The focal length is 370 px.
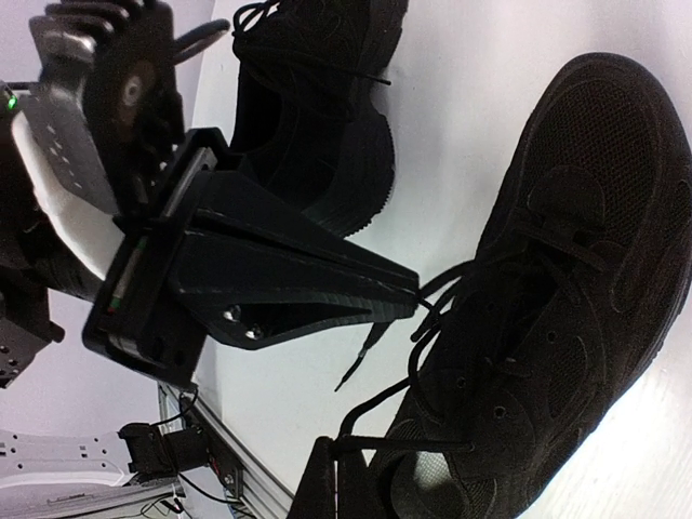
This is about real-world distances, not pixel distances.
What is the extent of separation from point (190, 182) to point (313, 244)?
0.055 meters

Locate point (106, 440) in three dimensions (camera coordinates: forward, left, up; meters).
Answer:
(0.380, 0.300, -0.234)

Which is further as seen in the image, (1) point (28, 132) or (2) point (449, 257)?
(2) point (449, 257)

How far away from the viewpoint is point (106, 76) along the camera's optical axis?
57 mm

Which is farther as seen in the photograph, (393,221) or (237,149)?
(393,221)

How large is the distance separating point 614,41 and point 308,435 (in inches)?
15.79

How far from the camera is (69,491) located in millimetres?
493

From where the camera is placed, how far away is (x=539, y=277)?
0.391ft

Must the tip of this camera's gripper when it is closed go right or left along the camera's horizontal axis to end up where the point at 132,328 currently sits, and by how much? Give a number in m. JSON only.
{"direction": "left", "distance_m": 0.065}

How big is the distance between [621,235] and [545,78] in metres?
0.122

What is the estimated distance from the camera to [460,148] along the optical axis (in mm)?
221

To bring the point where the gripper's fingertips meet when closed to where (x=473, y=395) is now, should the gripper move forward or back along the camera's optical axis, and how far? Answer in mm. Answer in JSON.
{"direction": "forward", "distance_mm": 24}

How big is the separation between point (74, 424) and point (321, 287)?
26.11 inches

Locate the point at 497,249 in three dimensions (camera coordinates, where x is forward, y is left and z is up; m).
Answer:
(0.138, -0.063, 0.004)

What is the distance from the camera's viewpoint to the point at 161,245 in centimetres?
11.6

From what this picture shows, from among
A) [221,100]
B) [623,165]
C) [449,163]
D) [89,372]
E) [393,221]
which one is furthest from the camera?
[89,372]

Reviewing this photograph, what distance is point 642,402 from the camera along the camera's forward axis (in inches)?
5.49

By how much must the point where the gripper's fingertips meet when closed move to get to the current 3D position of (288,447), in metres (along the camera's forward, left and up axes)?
(0.277, 0.057, -0.153)

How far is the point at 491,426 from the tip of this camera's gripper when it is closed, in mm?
51

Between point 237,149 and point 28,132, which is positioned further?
point 237,149

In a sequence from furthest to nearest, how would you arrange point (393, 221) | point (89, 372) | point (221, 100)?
point (89, 372) > point (221, 100) > point (393, 221)

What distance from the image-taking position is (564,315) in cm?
11.0

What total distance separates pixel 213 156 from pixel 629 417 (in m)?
0.246

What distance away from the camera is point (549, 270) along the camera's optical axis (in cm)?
11.6

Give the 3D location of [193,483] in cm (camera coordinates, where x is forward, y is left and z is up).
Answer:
(58.8, 27.7, -42.7)

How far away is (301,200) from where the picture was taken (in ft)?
0.755

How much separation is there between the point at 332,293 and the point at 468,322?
0.058 meters
